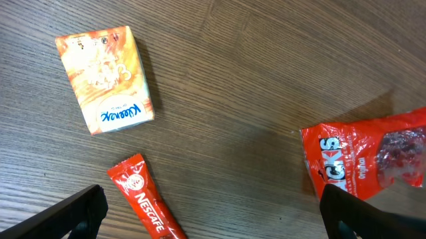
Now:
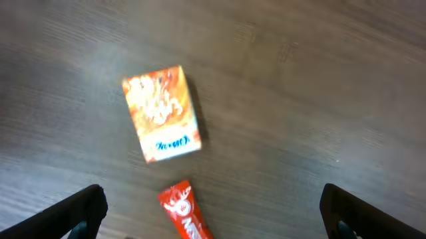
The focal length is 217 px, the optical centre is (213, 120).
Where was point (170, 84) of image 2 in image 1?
[116, 46]
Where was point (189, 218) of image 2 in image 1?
[142, 193]
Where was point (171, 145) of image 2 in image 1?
[119, 115]
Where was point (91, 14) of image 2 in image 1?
out of view
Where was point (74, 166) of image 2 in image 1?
[1, 140]
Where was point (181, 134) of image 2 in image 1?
[130, 103]
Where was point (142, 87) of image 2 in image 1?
[82, 48]
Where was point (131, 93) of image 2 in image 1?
[68, 54]
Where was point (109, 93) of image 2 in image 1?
[42, 55]
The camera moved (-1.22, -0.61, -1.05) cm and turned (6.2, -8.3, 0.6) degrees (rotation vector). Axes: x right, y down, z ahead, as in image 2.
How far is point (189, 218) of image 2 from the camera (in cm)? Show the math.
In image 1: (142, 193)
Lens distortion: small
Without the rotation = (142, 193) rotated by (-6.2, 8.3, -0.6) degrees = (174, 218)
Shift in x = 174 - 189 = -15 px
Pixels from centre = 174 - 213 = -39 px
Depth = (focal length * move right - pixels from centre * move ahead) / shift = (217 * (-1.22) - (-39) * (-1.05)) / (-15) = (-264.74 - 40.95) / (-15) = -305.69 / (-15) = 20.4 cm
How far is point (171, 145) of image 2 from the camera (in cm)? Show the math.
In image 1: (119, 115)
Lens distortion: small
Without the rotation = (119, 115) rotated by (-6.2, 8.3, -0.6) degrees = (154, 139)
Shift in x = 154 - 171 = -17 px
Pixels from centre = 154 - 213 = -59 px
Depth = (focal length * move right - pixels from centre * move ahead) / shift = (217 * (-1.22) - (-59) * (-1.05)) / (-17) = (-264.74 - 61.95) / (-17) = -326.69 / (-17) = 19.2 cm
